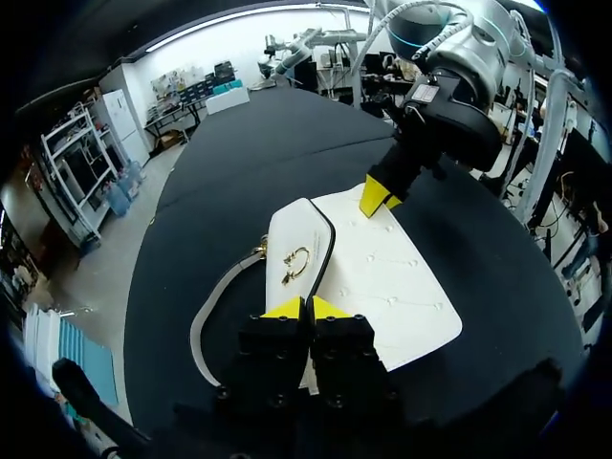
How far into the scene is the spot at pixel (427, 113), counting from the camera (m)? Answer in a sentence.
From the lens, the spot at pixel (427, 113) is about 0.15 meters away.
Is it the spot at pixel (244, 61) or the strap at (205, 312) that's farther from the camera? Answer in a sentence.
Of the two, the spot at pixel (244, 61) and the strap at (205, 312), the farther is the spot at pixel (244, 61).
Is distance camera to the spot at pixel (224, 296) smaller than 0.1 meters? Write 1 for yes and 0 for no.
0
